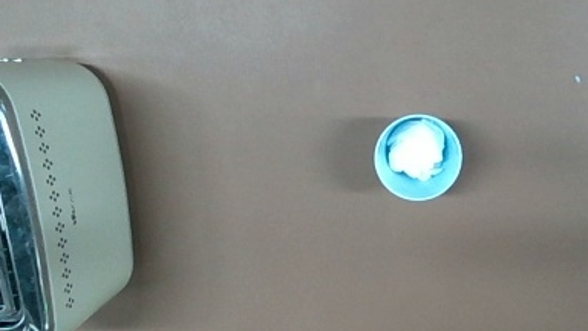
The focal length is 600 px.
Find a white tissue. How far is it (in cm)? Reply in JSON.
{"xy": [417, 144], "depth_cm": 55.7}
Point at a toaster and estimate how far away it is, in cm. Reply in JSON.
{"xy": [5, 143], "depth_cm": 44.2}
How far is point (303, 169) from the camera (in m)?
0.618
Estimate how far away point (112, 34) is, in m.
0.598
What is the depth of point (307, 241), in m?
0.632
